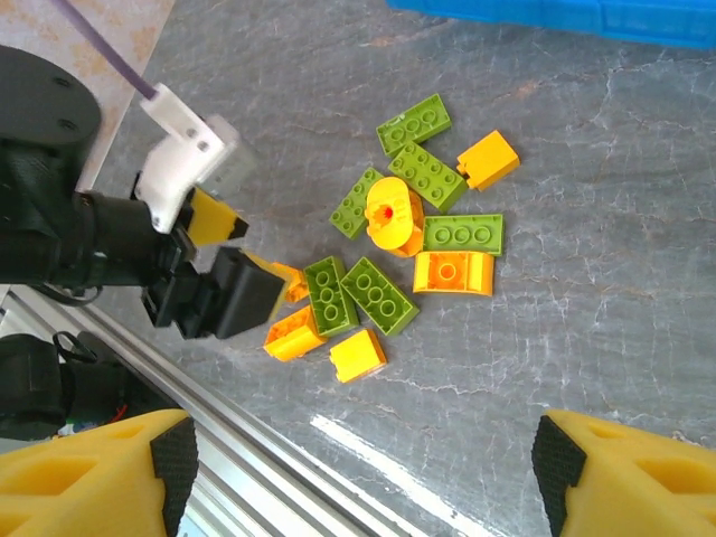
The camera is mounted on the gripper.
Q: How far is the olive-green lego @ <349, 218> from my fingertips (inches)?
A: approximately 12.6in
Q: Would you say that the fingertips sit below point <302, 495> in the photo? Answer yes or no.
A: no
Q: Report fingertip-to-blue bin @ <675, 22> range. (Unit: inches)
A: approximately 13.5in
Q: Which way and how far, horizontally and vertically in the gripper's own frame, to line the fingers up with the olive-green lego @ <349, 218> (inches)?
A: left by 0.5in and down by 2.6in
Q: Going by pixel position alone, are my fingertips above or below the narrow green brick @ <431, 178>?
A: below
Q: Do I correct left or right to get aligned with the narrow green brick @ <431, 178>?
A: right
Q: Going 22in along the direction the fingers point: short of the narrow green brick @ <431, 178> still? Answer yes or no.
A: no
